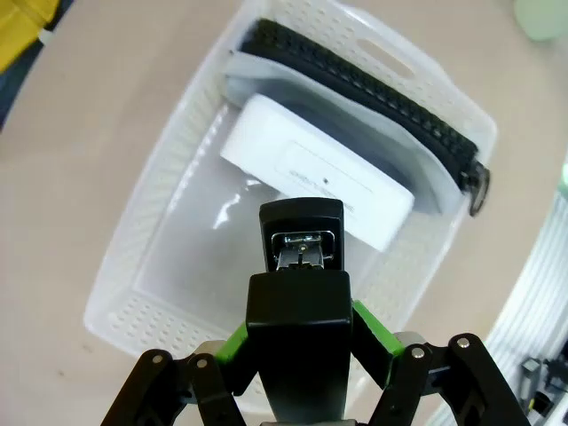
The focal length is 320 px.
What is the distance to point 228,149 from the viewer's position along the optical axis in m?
0.206

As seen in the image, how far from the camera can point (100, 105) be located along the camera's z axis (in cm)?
24.8

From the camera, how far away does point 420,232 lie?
251mm

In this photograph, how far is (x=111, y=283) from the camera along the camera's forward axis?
20.7 centimetres

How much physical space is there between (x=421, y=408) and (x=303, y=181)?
331mm

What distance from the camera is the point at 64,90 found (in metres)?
0.240

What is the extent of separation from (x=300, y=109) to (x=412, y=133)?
76mm

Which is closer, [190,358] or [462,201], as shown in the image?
[190,358]

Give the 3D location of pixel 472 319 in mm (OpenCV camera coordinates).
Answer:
(223, 120, 323)

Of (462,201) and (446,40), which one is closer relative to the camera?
(462,201)

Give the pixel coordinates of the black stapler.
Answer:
(301,267)

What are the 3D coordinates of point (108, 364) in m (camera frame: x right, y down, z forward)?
(-0.181, 0.151, 0.274)

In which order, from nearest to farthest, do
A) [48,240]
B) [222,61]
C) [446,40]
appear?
[222,61], [48,240], [446,40]

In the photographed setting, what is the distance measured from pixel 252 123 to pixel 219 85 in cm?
4.6

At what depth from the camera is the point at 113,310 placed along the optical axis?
21.7cm

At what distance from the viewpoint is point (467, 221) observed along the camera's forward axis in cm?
30.8

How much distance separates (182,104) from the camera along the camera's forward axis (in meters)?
0.188

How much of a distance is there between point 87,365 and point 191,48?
1.091 feet
